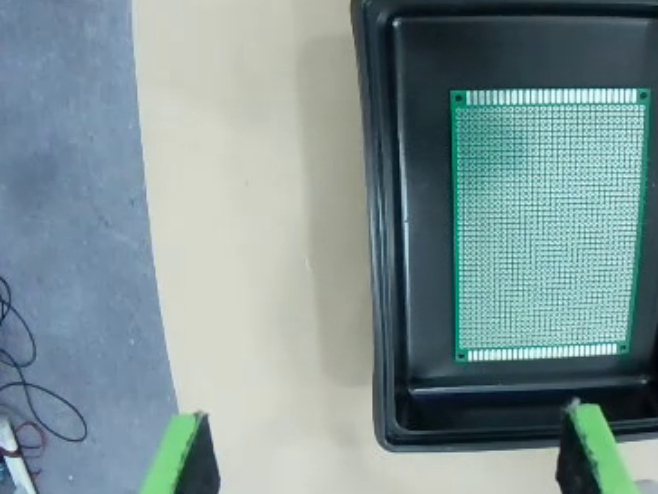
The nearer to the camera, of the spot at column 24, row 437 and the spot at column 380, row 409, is the spot at column 380, row 409.
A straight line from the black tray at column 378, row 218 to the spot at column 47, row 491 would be one hundred seventy-six centimetres long.
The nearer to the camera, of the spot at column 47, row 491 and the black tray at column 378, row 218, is the black tray at column 378, row 218.
